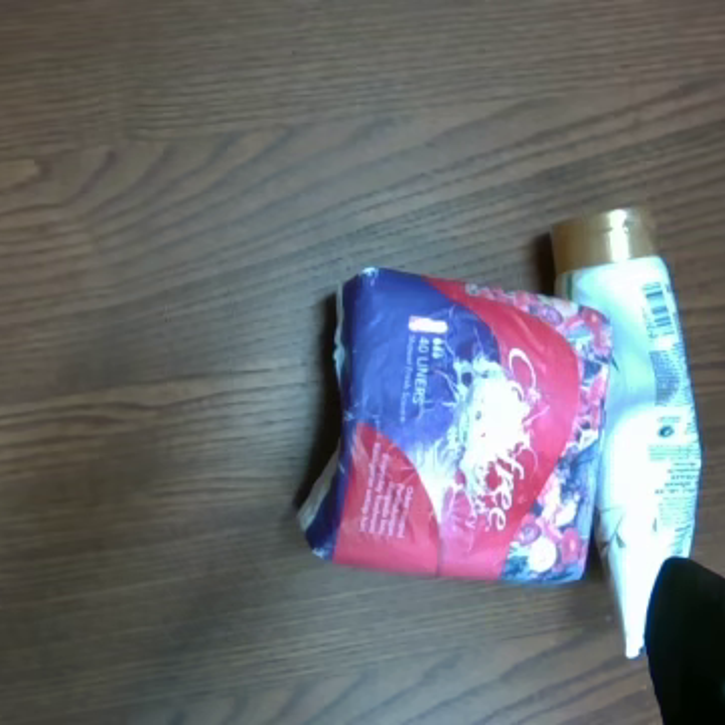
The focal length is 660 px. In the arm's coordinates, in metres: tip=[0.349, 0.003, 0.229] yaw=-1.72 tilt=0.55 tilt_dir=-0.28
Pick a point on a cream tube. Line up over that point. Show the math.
Cream tube: at (611, 270)
Spot straight below the gripper: (256, 470)
Offset right in the image ≈ 0.166 m
Offset up in the image ≈ 0.098 m
Image right, in the arm's axes = (cos(yaw), sin(yaw)) = (cos(-1.72), sin(-1.72)) = (-0.149, -0.989)
Image up, in the arm's axes = (-sin(yaw), cos(yaw)) = (0.989, -0.149)
Move = offset right × image right + offset up × image up = 0.166 × (-0.149, -0.989) + 0.098 × (0.989, -0.149) = (0.072, -0.179) m
Target = tip + move = (0.349, 0.003) + (0.072, -0.179) = (0.421, -0.176) m
Distance to move = √(0.072² + (-0.179)²) = 0.193 m
Lined up to begin with (within 0.02 m)? 0.193 ≥ 0.02, so no
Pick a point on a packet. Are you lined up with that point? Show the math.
Packet: at (456, 490)
Spot straight below the gripper: (256, 470)
Offset right in the image ≈ 0.083 m
Offset up in the image ≈ -0.004 m
Image right, in the arm's axes = (cos(yaw), sin(yaw)) = (cos(-1.72), sin(-1.72)) = (-0.149, -0.989)
Image up, in the arm's axes = (-sin(yaw), cos(yaw)) = (0.989, -0.149)
Move = offset right × image right + offset up × image up = 0.083 × (-0.149, -0.989) + (-0.004) × (0.989, -0.149) = (-0.016, -0.081) m
Target = tip + move = (0.349, 0.003) + (-0.016, -0.081) = (0.333, -0.078) m
Distance to move = √((-0.016)² + (-0.081)²) = 0.083 m
Lined up (within 0.02 m)? 0.083 ≥ 0.02, so no
